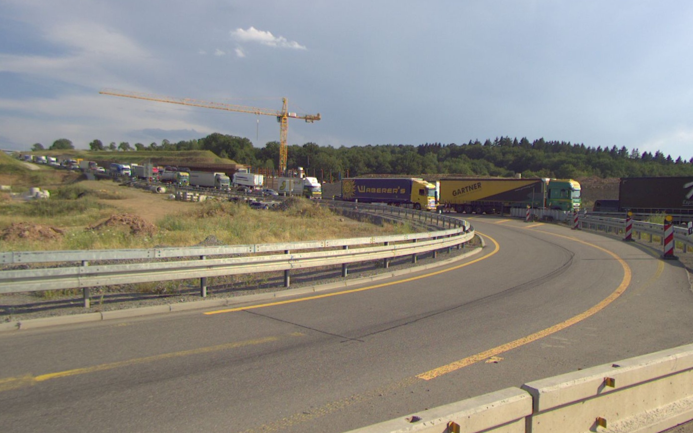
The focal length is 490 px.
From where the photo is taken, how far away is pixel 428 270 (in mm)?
12873

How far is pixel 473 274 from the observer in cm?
1219

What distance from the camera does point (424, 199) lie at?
2461 inches

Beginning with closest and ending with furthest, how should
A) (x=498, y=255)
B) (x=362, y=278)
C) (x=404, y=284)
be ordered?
(x=404, y=284) < (x=362, y=278) < (x=498, y=255)

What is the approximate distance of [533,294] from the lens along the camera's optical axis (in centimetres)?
919

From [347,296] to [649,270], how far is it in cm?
894

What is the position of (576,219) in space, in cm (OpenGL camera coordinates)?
(1902, -23, -3995)

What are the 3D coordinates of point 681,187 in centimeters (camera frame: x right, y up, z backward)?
(2870, 240, -4135)

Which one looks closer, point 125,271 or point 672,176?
point 125,271

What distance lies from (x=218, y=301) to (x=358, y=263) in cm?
658

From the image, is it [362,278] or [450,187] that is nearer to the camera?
[362,278]

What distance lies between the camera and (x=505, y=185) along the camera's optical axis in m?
53.7

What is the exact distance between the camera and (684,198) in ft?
135

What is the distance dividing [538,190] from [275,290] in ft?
134

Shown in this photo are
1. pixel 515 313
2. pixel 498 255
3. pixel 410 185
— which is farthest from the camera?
pixel 410 185

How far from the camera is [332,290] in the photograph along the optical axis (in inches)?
379

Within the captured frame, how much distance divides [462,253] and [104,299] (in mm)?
12488

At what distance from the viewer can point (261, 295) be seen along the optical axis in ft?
29.6

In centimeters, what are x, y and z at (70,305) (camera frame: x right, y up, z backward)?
(-431, -133, -767)

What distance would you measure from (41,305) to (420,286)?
22.1 feet

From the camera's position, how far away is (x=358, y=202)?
60.7 m

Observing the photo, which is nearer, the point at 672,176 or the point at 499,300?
the point at 499,300

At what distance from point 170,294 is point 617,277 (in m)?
9.91
